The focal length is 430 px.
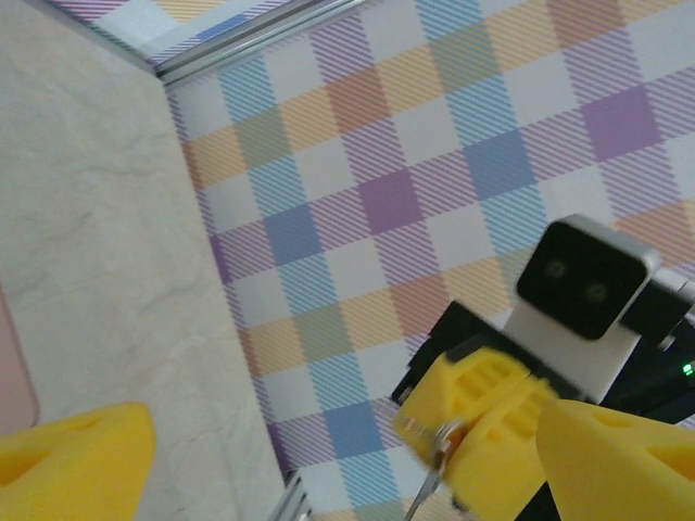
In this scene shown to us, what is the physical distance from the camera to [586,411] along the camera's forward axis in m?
0.08

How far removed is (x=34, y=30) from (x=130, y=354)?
37.4cm

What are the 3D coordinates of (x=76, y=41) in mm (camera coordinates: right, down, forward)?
(-332, -276, 529)

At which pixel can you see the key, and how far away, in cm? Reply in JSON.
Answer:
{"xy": [434, 457], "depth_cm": 12.7}

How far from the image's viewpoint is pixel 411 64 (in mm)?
680

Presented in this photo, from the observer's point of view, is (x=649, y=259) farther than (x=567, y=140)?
No

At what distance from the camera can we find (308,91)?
2.351 feet

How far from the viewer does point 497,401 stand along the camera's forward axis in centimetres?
14.7

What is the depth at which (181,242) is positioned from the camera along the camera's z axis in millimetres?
620

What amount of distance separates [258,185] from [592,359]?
0.64 metres

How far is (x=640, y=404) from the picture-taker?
22.9 centimetres

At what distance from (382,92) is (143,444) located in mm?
687

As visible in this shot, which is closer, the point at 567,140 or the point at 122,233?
the point at 122,233

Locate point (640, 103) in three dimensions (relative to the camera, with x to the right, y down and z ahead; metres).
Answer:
(0.435, -0.230, 0.613)

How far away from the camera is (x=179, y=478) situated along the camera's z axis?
475mm

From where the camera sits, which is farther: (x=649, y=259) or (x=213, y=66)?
(x=213, y=66)

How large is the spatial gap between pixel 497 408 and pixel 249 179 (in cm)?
66.9

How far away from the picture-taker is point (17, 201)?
0.39m
